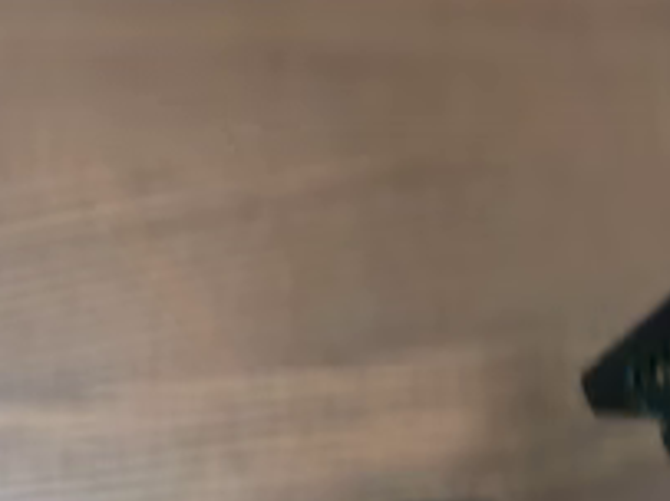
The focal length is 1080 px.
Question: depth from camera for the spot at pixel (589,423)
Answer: I'd estimate 55.0cm.

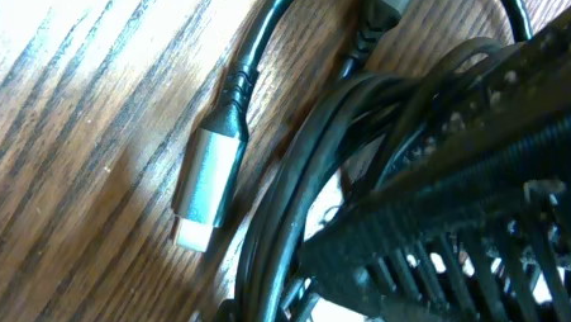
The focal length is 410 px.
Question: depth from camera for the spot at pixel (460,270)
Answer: I'd estimate 7.4cm.

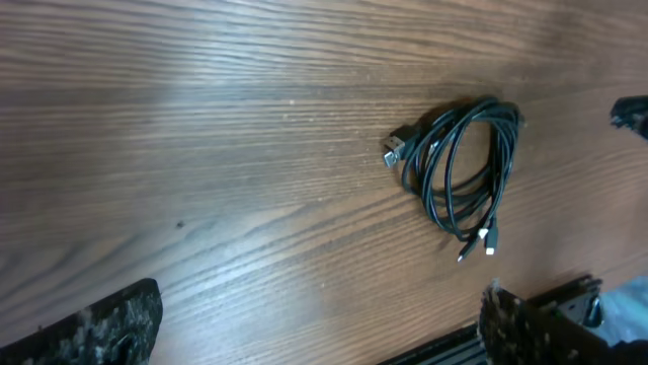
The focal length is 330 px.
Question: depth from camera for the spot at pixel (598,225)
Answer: I'd estimate 49.1cm.

